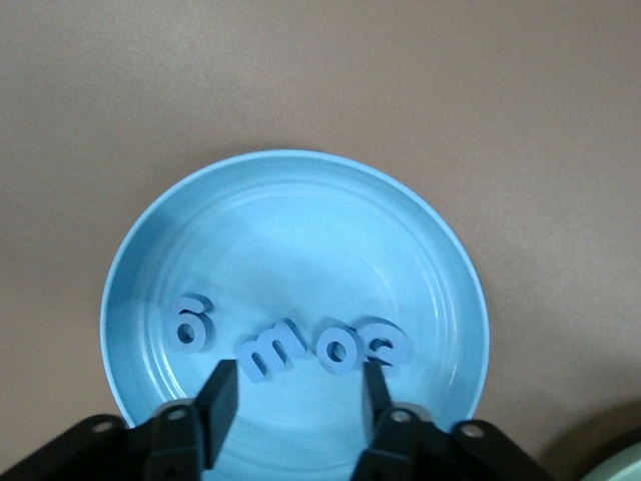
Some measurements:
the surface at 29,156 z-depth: 8.3in
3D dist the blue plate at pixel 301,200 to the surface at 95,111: 4.7in
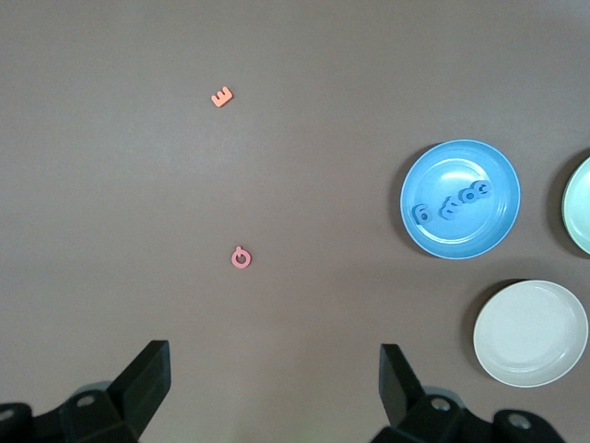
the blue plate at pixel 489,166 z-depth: 23.2in
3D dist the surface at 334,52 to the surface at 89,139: 17.2in
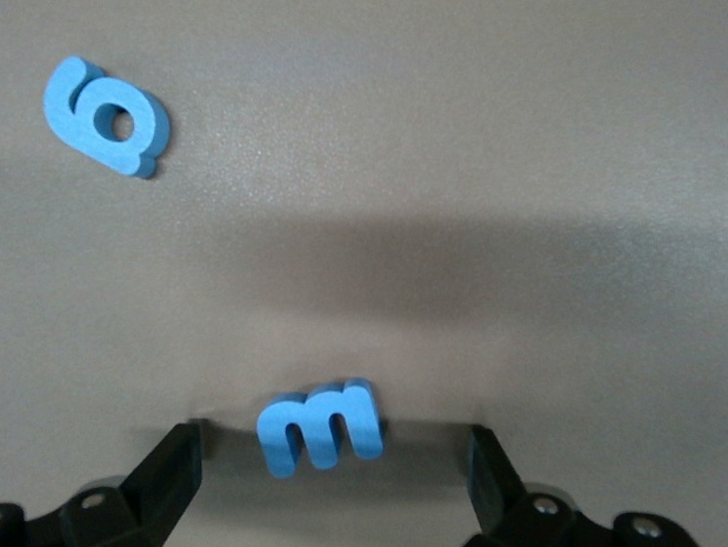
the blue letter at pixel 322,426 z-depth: 5.4in
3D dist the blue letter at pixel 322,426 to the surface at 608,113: 4.8in
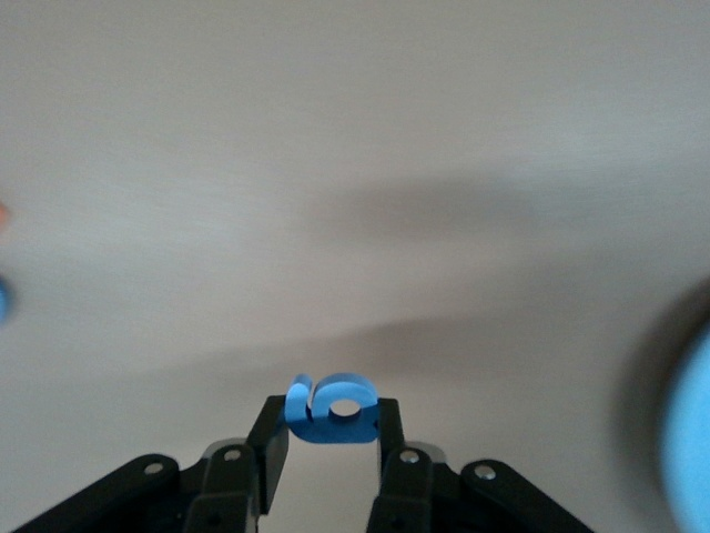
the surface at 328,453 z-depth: 9.6in
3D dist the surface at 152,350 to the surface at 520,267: 8.1in
